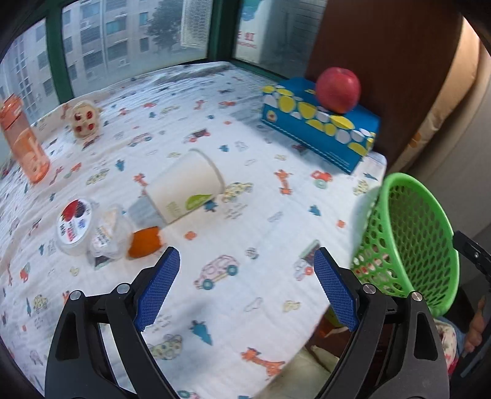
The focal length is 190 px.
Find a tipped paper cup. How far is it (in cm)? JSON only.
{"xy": [187, 187], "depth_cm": 20.3}
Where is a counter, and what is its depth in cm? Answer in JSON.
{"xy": [261, 215], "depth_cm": 25.2}
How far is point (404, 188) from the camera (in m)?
0.287
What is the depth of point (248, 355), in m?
0.145
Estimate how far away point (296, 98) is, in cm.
29.8
